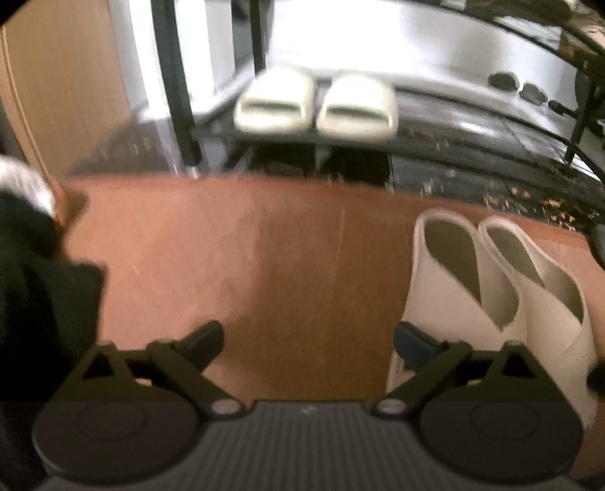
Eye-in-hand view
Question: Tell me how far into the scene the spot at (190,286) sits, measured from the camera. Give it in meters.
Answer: 0.216

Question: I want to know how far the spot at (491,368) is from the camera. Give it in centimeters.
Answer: 6.6

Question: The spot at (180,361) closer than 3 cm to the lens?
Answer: Nope

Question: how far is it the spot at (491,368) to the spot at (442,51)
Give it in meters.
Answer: 1.683

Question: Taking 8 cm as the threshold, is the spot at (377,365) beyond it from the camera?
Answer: Yep

